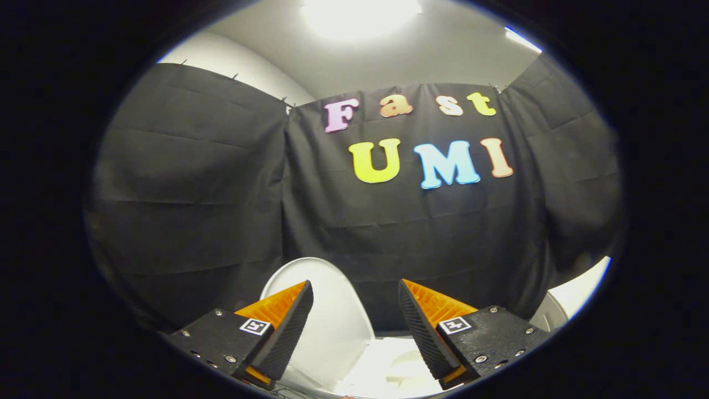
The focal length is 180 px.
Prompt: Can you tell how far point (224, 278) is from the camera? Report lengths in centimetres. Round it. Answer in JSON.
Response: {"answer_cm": 66}

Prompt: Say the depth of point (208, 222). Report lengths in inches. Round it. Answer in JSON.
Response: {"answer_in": 26}

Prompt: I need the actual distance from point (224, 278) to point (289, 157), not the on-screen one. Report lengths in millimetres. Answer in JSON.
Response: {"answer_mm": 1057}

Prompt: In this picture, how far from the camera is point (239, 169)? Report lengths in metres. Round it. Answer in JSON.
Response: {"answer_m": 0.90}

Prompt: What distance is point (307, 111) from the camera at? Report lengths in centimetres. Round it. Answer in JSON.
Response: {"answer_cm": 136}

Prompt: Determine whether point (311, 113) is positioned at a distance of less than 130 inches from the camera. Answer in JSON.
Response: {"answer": true}

